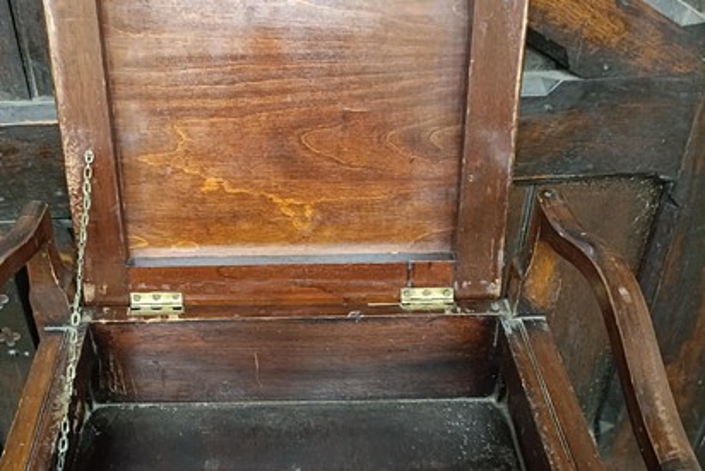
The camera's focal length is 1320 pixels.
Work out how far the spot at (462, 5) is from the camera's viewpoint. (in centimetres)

109.4 cm

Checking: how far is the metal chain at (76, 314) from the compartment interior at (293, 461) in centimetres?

23.3 cm

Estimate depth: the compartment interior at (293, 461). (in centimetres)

117.3 cm

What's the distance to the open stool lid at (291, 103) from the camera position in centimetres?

113.6 cm

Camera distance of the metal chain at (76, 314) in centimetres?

117.1 cm

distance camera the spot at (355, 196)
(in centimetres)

116.8 cm

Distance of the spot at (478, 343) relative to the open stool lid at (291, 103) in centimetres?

27.6 cm

